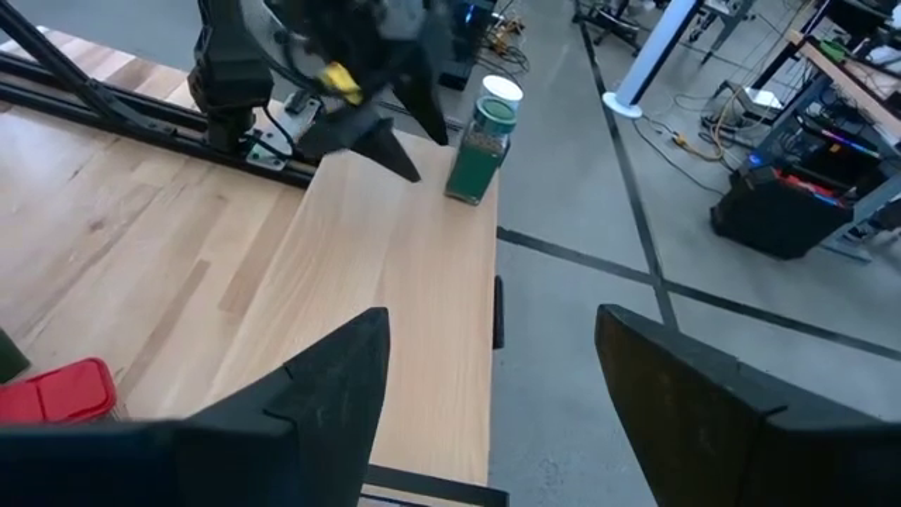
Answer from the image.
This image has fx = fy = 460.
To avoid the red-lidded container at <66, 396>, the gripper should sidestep right.
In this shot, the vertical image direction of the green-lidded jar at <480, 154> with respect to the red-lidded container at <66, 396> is up.
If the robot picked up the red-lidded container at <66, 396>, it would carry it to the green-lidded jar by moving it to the right in the frame.
